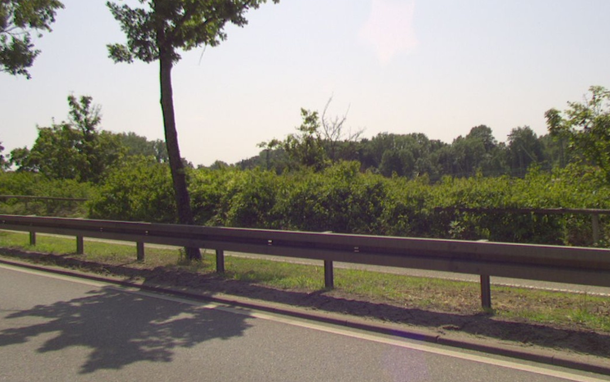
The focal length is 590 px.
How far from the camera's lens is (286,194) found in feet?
43.7

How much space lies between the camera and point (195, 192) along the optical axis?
14.9 m

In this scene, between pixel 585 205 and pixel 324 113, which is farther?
pixel 324 113

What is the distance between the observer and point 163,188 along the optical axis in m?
15.9

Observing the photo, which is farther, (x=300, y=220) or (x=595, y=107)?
(x=300, y=220)

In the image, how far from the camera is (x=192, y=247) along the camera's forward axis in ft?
26.6

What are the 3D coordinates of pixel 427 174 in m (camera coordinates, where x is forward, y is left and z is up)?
(12.13, -2.56, 0.33)

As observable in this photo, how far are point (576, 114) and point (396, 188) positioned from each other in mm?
3711

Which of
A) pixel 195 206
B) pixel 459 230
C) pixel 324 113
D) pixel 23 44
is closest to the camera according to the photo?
pixel 459 230

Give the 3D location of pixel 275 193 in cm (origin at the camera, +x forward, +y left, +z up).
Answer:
(1310, 65, -5)

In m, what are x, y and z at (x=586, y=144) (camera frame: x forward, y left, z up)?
(10.56, -5.19, 0.82)

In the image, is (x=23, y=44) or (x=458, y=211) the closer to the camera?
(x=458, y=211)

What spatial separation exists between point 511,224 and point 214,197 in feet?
24.5

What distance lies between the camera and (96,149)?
2576cm

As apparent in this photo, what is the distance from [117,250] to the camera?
12.1 meters

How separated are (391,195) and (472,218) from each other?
1907 millimetres

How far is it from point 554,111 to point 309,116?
10.2 metres

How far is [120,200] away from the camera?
17.1 meters

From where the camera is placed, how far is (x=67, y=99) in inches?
1012

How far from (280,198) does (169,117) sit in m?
4.17

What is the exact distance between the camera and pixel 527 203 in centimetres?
927

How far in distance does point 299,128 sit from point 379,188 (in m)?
9.21

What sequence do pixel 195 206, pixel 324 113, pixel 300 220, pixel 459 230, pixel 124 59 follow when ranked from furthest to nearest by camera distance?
pixel 324 113, pixel 195 206, pixel 300 220, pixel 459 230, pixel 124 59
